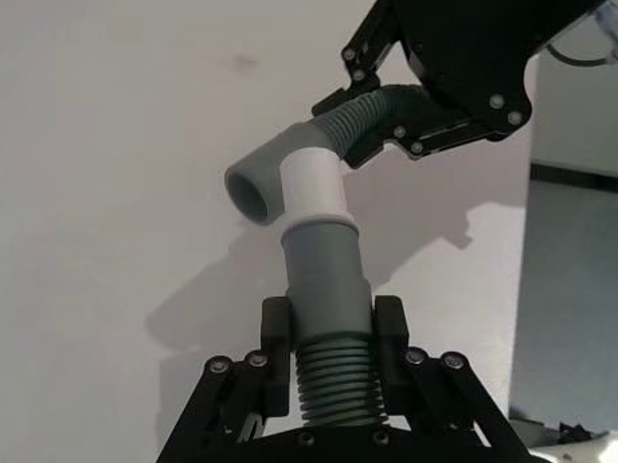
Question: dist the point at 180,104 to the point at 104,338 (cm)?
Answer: 18.0 centimetres

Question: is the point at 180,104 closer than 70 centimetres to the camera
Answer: Yes

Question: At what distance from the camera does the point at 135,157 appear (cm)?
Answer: 33.6 centimetres

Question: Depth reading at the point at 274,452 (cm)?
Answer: 10.8 centimetres

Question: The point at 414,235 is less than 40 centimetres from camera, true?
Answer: Yes

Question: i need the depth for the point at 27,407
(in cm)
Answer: 23.3 centimetres

